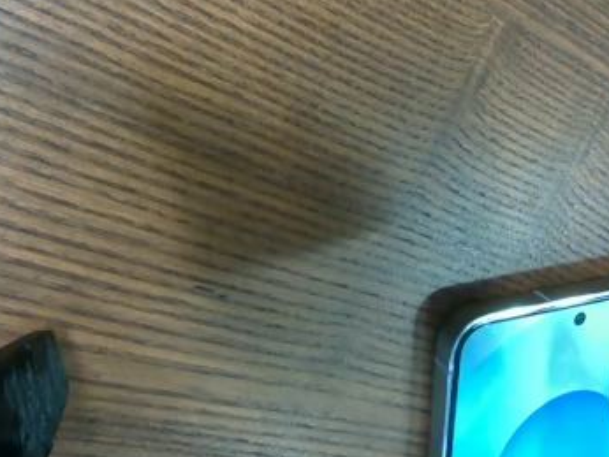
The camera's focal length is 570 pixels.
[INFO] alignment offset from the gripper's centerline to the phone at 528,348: 0.042m right / 0.024m down
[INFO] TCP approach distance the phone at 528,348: 0.028m
